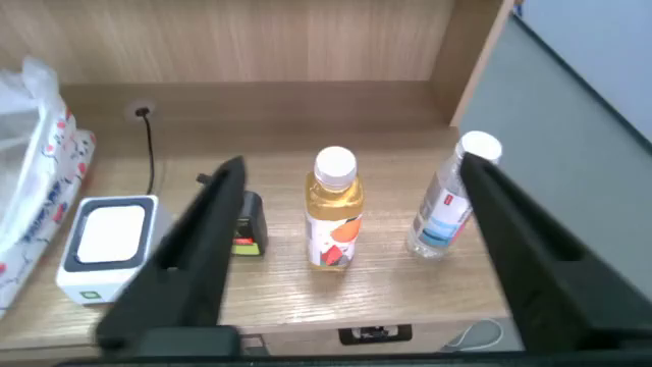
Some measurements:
Prompt: Grasp planning: width of the round cap @ (336,166) in cm?
Response: about 4.1 cm

Prompt: Can you measure the white shopping bag @ (46,148) to the round cap @ (336,166) in cm?
Response: about 40.4 cm

Prompt: Quick one: depth of the white shopping bag @ (46,148) in cm?
Response: about 44.4 cm

